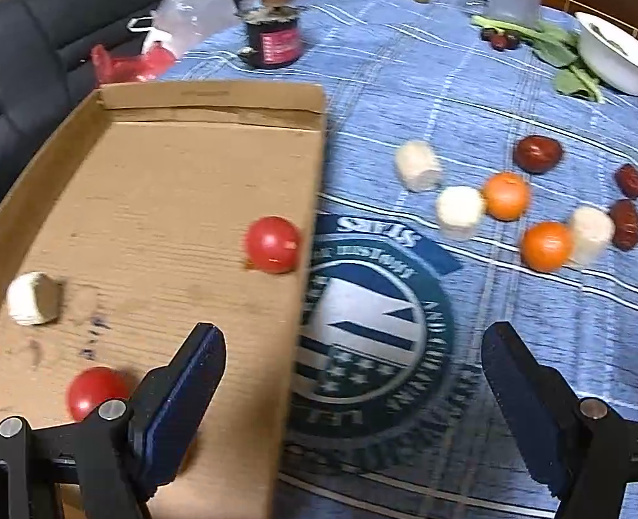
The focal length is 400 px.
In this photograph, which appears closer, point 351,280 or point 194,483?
point 194,483

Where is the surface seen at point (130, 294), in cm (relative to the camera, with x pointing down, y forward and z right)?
(2.1, 20.7, -10.7)

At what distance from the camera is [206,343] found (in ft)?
0.337

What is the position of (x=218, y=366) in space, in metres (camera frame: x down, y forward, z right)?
(0.030, 0.106, -0.028)

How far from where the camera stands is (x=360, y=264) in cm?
22.8

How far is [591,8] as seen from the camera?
2.164ft

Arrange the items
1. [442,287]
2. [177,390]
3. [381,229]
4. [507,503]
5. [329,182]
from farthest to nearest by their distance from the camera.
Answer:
[329,182], [381,229], [442,287], [507,503], [177,390]

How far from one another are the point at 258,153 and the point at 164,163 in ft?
0.237

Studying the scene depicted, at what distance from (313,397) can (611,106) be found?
41.4 cm

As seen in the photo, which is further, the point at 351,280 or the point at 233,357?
the point at 351,280

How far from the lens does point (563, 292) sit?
208mm

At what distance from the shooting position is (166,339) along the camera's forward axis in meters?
0.192

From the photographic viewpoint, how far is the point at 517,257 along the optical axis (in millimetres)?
226

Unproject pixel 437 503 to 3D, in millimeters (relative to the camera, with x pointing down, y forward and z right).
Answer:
(111, 148, 50)

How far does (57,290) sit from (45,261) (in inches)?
1.37

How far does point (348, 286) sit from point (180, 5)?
28.78 inches

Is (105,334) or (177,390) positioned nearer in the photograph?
(177,390)

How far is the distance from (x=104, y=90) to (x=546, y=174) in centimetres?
37.7

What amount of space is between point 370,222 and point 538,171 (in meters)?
0.142

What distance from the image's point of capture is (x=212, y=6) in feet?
2.280

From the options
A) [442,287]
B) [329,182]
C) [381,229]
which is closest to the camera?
[442,287]

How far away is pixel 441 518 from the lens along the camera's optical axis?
143 millimetres

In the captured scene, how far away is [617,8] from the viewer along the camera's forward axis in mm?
606
